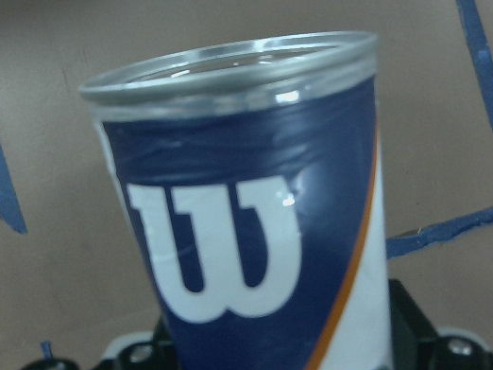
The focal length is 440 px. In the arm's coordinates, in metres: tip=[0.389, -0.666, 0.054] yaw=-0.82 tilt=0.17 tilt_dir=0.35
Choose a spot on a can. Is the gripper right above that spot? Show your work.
Can: at (241, 146)
Spot straight below the gripper: (284, 302)
Gap right in the picture ≈ -0.017 m
Gap up in the picture ≈ 0.054 m
Picture right, in the arm's axes = (cos(yaw), sin(yaw)) = (cos(-0.82), sin(-0.82)) = (0.682, -0.731)
Picture up, in the arm's axes = (-sin(yaw), cos(yaw)) = (0.731, 0.682)
Move = gap right × picture right + gap up × picture up = -0.017 × (0.682, -0.731) + 0.054 × (0.731, 0.682) = (0.028, 0.049) m
Goal = tip + move = (0.389, -0.666) + (0.028, 0.049) = (0.417, -0.617) m
Length of the move = √(0.028² + 0.049²) = 0.056 m
Lined up (within 0.02 m)? 0.056 ≥ 0.02, so no
